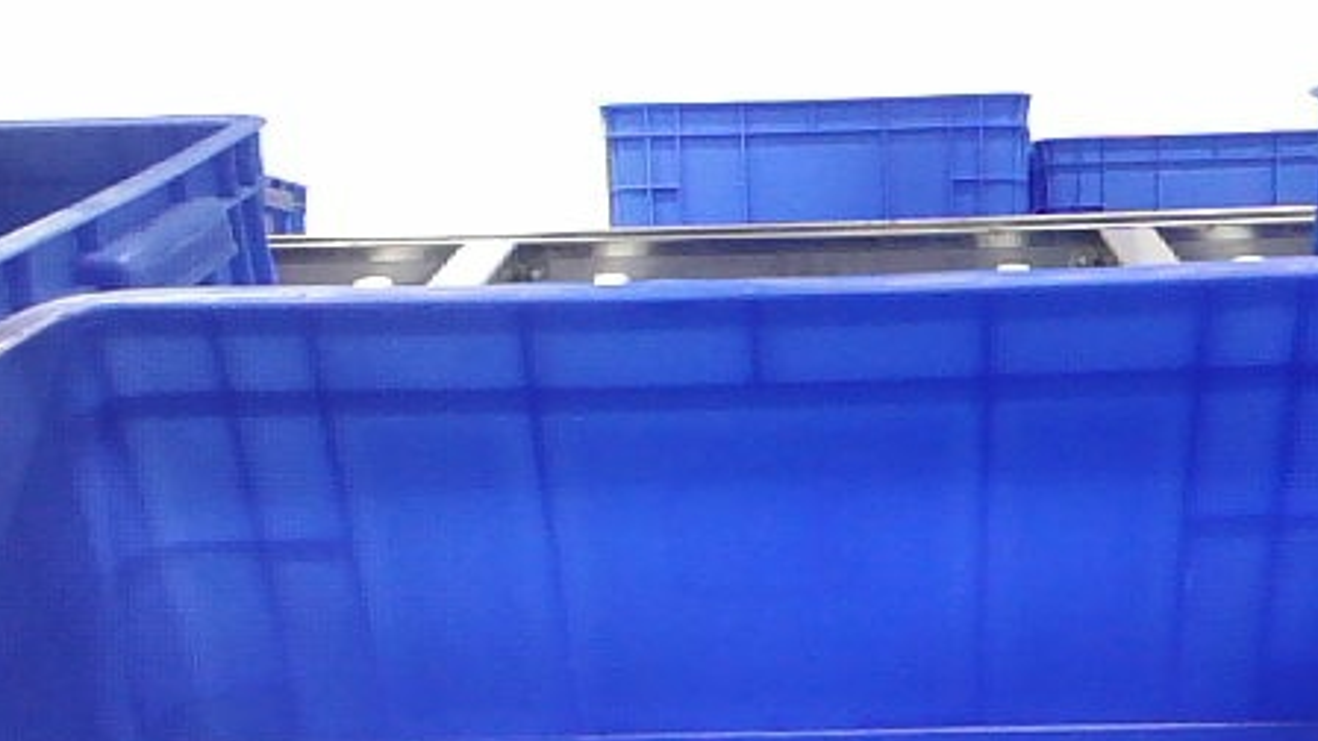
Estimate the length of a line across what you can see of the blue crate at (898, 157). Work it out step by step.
Actual size ≈ 37.7 cm
Opposite edges: (611, 167), (1029, 154)
Apparent size = √((1029 - 611)² + (167 - 154)²) = 418 px
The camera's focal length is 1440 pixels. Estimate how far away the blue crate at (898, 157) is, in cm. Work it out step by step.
Depth = focal length × actual size / apparent size = 1440 × 37.7 / 418 = 129.9 cm
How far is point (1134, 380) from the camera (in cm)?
42.7
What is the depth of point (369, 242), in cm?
104.4
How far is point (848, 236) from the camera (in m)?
1.021
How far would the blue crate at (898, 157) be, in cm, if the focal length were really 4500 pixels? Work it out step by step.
Depth = focal length × actual size / apparent size = 4500 × 37.7 / 418 = 405.9 cm
